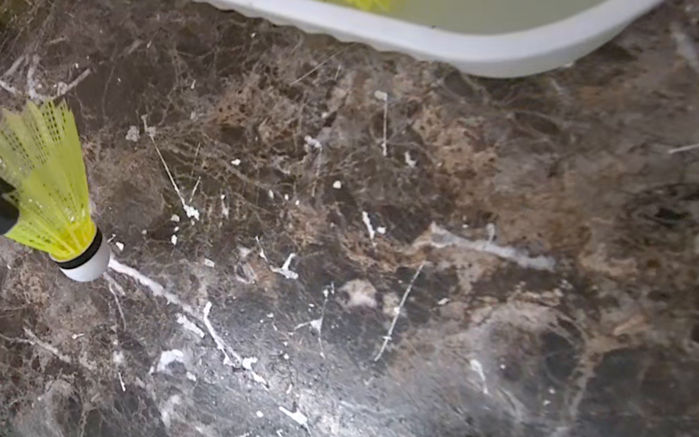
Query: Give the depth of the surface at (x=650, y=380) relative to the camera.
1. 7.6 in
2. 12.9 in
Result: 1
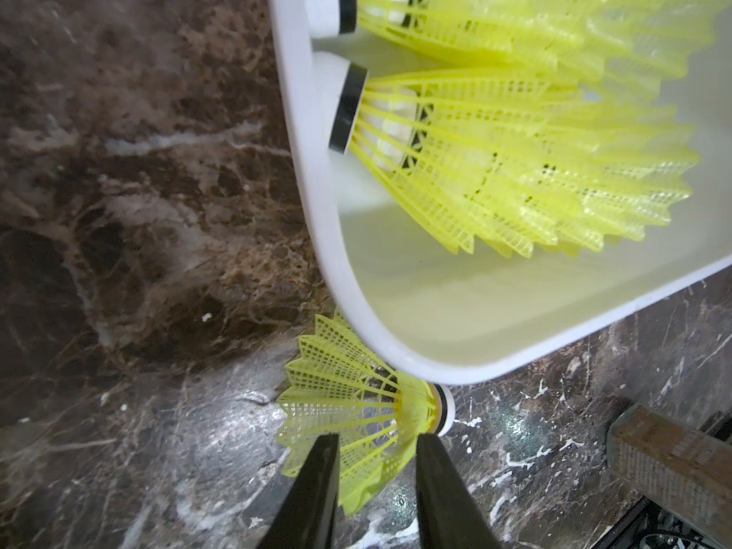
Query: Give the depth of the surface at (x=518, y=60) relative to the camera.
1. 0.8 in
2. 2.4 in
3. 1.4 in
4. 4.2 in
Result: 4
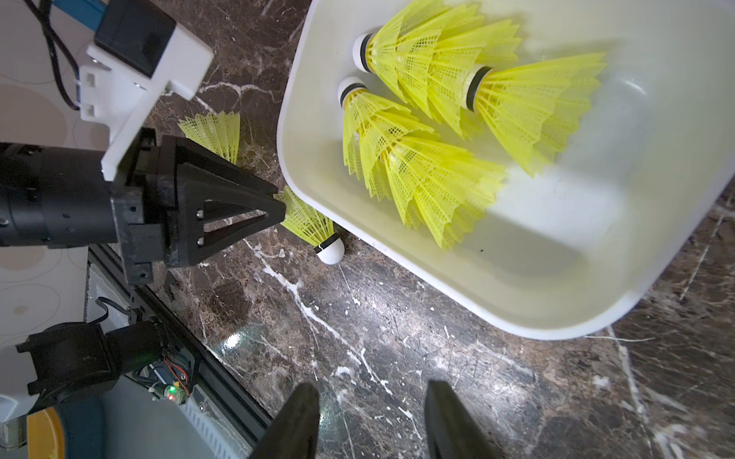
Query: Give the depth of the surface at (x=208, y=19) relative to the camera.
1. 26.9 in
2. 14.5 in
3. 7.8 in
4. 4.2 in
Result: 2
